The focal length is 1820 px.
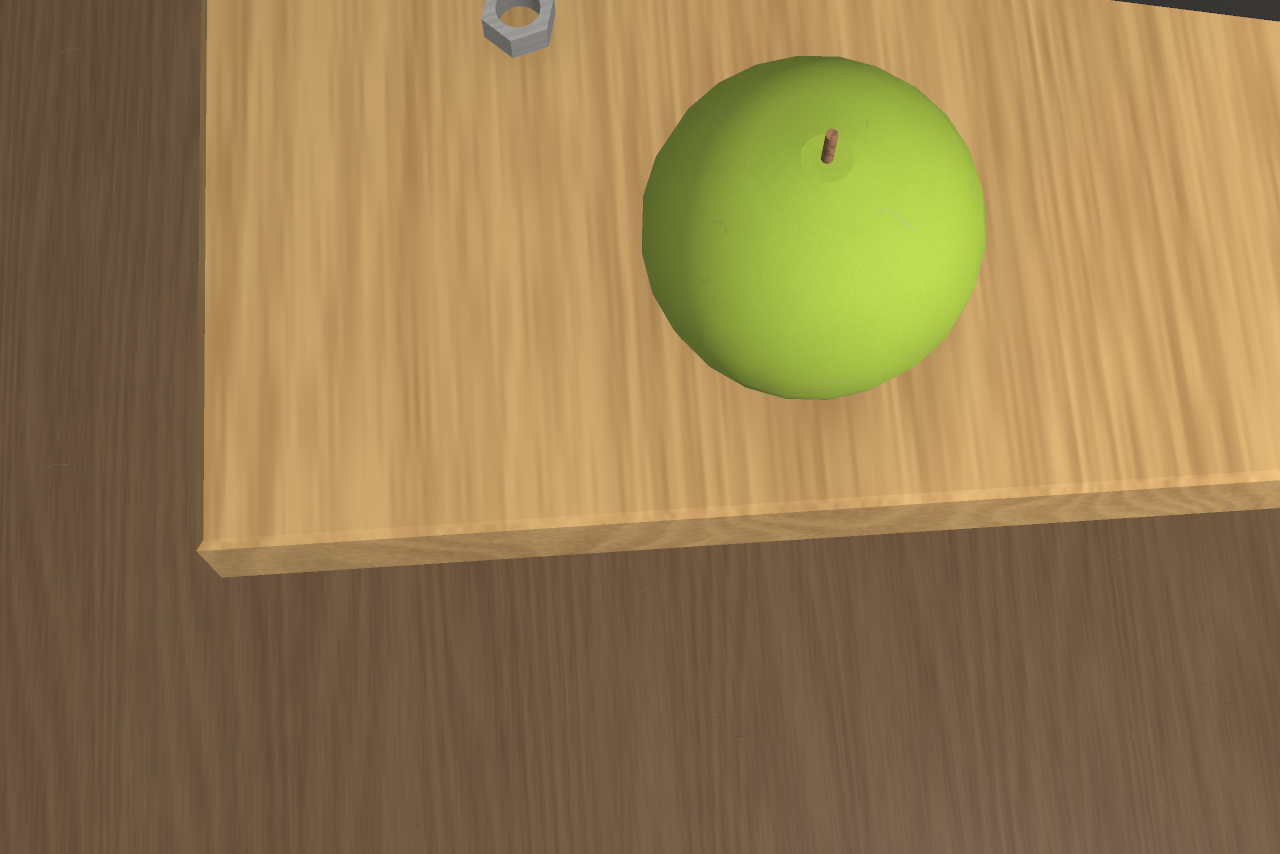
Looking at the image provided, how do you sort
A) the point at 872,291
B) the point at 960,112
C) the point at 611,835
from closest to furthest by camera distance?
the point at 872,291 < the point at 960,112 < the point at 611,835

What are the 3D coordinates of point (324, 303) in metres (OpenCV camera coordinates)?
(-0.073, -0.029, 0.424)

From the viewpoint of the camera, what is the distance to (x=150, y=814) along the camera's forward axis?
1165 millimetres

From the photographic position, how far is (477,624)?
120.2cm

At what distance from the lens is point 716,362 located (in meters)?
0.385

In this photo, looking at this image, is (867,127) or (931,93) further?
(931,93)

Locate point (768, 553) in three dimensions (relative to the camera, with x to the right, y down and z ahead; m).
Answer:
(0.086, 0.085, 1.217)

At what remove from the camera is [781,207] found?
359mm

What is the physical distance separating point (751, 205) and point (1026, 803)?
883mm

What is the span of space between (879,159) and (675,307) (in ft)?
0.172

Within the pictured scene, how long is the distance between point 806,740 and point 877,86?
0.854 meters

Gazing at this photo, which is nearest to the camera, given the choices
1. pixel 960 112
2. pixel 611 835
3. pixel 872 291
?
pixel 872 291

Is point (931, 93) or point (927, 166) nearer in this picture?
point (927, 166)

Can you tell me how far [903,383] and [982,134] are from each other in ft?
0.220

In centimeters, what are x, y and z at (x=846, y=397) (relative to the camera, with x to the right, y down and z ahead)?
(4.7, -0.7, 41.7)

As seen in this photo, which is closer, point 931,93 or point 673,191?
point 673,191

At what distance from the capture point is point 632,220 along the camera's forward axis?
0.431 m

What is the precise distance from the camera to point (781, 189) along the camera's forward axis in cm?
36.0

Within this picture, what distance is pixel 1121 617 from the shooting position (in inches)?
47.37

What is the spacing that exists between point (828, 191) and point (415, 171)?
11.9 cm

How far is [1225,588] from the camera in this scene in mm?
1209

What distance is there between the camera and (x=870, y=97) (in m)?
0.369

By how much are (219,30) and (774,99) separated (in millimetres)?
155
